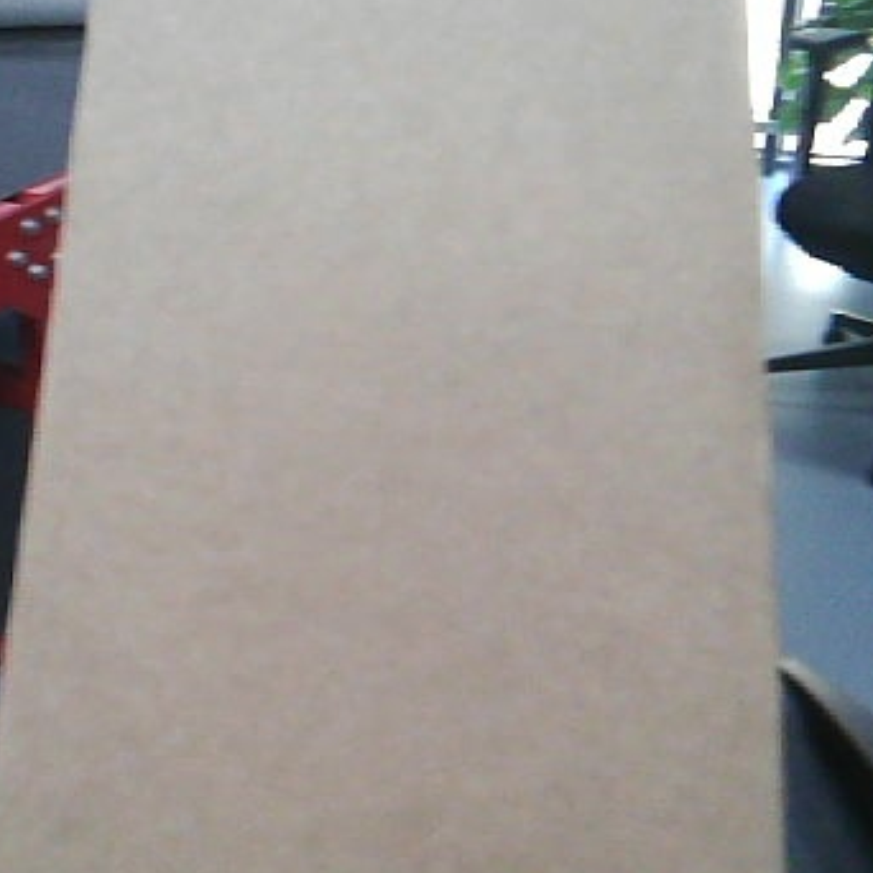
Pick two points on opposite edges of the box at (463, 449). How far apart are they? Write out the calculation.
Physical span ~ 4.8 cm
Edge pixels: (34, 449), (769, 449)
Span in the image = 769 - 34 = 735 px
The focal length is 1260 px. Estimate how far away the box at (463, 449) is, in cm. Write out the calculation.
Distance from the camera = focal length * physical span / span in the image = 1260 * 4.8 / 735 = 8.2 cm
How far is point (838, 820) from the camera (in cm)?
8.6
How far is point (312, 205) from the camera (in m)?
0.087
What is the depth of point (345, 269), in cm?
8.5
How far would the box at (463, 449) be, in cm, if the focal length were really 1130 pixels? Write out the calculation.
Distance from the camera = focal length * physical span / span in the image = 1130 * 4.8 / 735 = 7.4 cm
